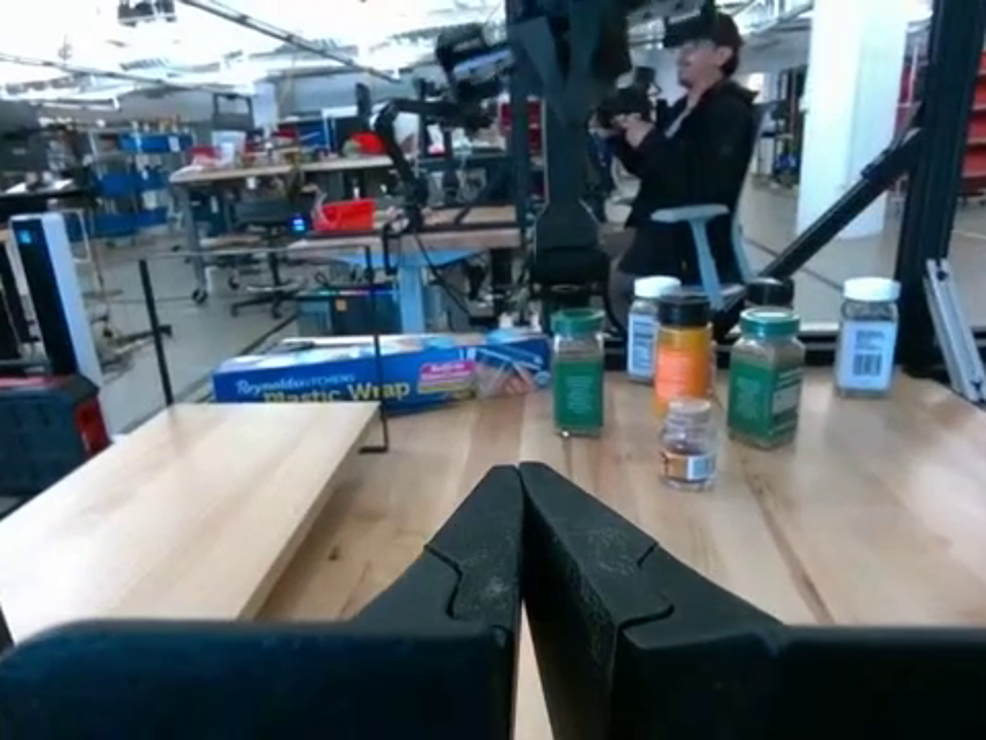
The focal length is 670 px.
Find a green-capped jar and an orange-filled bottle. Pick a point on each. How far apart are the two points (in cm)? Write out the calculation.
Green-capped jar: at (767, 371), depth ≈ 52.7 cm
Orange-filled bottle: at (685, 346), depth ≈ 57.9 cm
Difference across the image ≈ 5.3 cm
Depth difference = 57.9 − 52.7 = 5.2 cm
Straight-line distance = √(difference across the image² + depth difference²) = √(5.3² + 5.2²) = 7.4 cm
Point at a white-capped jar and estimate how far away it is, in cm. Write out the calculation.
Position in the image: (867, 331)
Edge pixels: (861, 395), (873, 278)
Apparent size = √((873 − 861)² + (395 − 278)²) = 118 px
True size ≈ 10.9 cm
Distance from the camera = focal length × true size / apparent size = 670 × 10.9 / 118 = 61.9 cm
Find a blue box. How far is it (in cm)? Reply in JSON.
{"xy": [442, 368], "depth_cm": 68.1}
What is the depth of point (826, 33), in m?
3.41
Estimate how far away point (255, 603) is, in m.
0.34
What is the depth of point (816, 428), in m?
0.57
